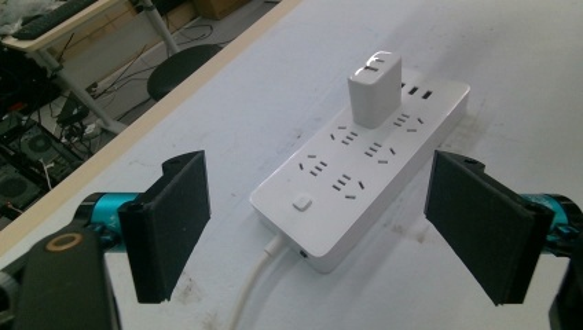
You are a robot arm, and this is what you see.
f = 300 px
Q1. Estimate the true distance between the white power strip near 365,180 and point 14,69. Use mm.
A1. It comes to 2652 millimeters.

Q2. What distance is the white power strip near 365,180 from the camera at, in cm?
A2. The camera is 24 centimeters from the white power strip near 365,180.

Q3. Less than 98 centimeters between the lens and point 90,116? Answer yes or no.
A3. no

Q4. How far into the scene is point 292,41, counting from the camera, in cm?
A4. The depth is 48 centimeters.

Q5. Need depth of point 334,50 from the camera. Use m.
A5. Around 0.43 meters.

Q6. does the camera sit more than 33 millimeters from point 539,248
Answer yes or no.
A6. yes

